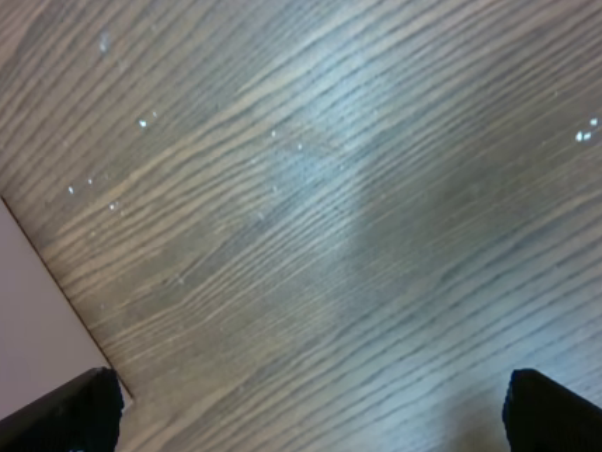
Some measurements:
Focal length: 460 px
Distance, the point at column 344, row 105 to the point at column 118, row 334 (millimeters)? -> approx 236 millimeters
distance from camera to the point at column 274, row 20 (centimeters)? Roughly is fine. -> The depth is 27 centimeters.
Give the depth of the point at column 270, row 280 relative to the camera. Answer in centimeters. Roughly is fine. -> Close to 31 centimeters.
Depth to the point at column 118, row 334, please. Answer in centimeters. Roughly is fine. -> Around 34 centimeters.
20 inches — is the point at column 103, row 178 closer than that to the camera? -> yes
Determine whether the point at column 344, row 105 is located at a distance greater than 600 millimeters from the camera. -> no
